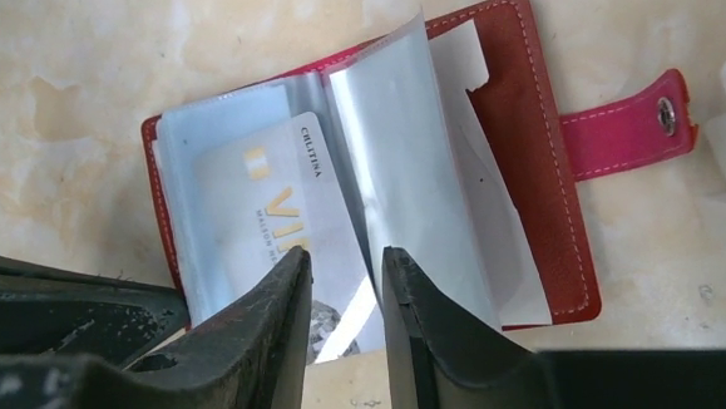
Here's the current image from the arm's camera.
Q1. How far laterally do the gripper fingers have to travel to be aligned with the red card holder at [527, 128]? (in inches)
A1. Right 2.2 inches

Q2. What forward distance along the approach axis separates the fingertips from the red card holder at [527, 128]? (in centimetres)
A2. 4.0 centimetres

